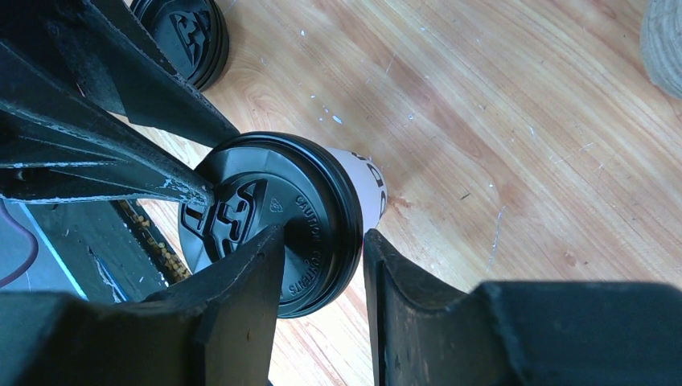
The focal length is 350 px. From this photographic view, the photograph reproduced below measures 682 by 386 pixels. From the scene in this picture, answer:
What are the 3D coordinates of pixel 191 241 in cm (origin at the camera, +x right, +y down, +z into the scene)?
(-6.9, 2.4, 16.2)

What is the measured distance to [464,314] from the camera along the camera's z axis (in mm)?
37

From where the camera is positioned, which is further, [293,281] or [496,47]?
[496,47]

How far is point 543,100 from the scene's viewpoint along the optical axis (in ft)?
0.671

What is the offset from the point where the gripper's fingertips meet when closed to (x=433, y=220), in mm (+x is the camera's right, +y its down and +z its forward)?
(73, 3, 90)

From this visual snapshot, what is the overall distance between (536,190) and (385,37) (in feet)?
0.459

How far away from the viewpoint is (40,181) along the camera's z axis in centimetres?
14.2

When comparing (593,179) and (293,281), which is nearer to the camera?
(293,281)

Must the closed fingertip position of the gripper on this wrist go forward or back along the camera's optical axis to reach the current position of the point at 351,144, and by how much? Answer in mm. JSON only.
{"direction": "forward", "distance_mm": 106}

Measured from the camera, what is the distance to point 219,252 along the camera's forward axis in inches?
6.38

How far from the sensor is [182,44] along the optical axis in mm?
279

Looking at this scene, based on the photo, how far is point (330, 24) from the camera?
9.79 inches

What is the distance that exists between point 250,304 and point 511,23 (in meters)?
0.215

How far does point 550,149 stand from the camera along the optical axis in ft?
0.678

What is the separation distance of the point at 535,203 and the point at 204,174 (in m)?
0.193

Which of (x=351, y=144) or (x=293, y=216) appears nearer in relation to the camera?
(x=293, y=216)

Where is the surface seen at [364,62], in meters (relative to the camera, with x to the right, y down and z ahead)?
(0.019, -0.091, 0.243)

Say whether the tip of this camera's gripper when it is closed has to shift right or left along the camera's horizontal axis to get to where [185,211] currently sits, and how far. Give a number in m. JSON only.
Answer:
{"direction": "left", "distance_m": 0.066}

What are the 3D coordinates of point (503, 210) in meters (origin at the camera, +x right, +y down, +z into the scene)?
(0.107, 0.012, 0.221)

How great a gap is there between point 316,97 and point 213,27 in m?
0.095

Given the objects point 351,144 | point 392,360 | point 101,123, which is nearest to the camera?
point 392,360

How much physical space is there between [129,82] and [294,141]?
74mm

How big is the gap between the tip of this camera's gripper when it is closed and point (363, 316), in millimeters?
147

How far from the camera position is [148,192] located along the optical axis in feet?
0.483

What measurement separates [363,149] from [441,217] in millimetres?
72

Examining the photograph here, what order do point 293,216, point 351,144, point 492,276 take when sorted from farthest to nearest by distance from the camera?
1. point 351,144
2. point 492,276
3. point 293,216

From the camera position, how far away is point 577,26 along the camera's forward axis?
0.193 meters
